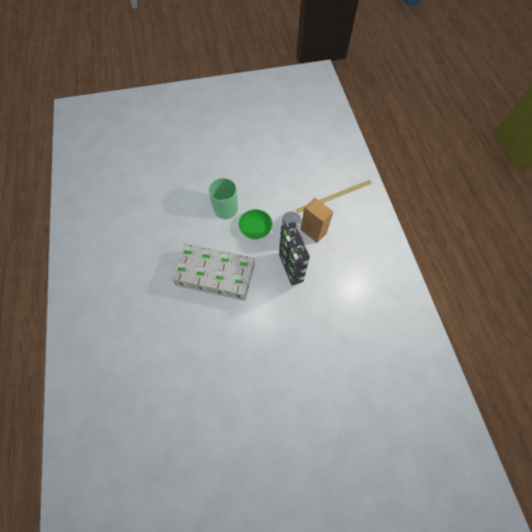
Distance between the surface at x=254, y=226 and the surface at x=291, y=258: 24.3 cm
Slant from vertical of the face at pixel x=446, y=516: 90°
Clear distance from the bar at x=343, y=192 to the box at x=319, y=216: 4.0 cm
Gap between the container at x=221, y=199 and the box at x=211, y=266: 13.2 cm
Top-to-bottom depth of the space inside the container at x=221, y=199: 10.2 cm
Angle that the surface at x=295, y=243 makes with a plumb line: 89°
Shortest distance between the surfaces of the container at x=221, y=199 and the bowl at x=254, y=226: 2.6 cm
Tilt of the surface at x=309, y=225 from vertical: 0°
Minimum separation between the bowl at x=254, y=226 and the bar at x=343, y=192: 9.4 cm
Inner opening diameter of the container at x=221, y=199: 8.1 cm
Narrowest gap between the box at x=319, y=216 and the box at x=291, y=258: 7.6 cm
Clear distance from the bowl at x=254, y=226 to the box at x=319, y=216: 8.7 cm
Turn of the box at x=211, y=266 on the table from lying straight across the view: 13°
